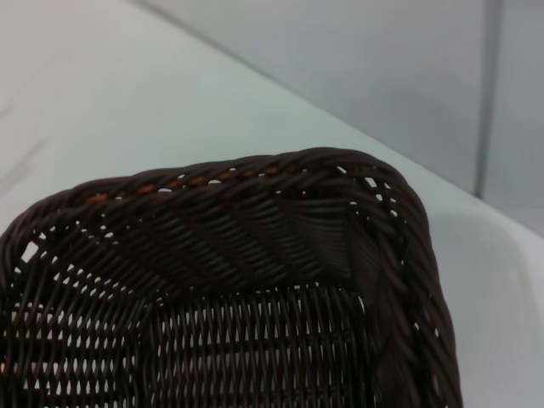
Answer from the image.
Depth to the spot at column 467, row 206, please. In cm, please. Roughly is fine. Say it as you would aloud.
Thirty-five centimetres.
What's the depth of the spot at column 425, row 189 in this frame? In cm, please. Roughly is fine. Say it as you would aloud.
Thirty-six centimetres.
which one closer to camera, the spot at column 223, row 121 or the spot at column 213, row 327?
The spot at column 213, row 327.
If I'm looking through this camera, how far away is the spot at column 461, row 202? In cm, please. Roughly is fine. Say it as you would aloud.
Thirty-five centimetres.
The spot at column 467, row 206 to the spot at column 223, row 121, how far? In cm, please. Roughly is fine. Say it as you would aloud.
Twenty centimetres.
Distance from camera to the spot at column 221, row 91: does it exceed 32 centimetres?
Yes.
